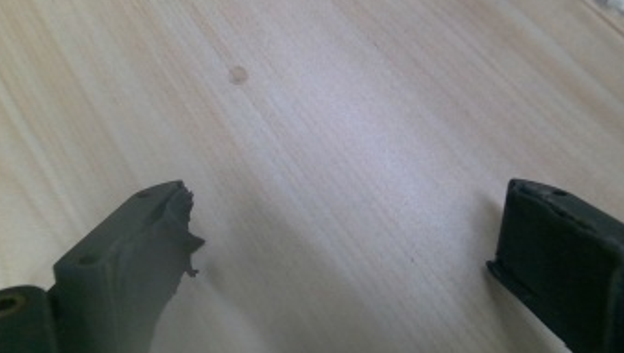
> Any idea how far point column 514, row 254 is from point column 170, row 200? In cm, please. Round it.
7 centimetres
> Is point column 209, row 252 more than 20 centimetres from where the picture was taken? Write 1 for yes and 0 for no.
0
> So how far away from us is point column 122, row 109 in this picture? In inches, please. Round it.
5 inches
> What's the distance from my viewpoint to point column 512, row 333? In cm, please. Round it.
10 centimetres
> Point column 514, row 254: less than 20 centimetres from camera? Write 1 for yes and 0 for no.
1
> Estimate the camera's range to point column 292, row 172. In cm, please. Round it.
11 centimetres
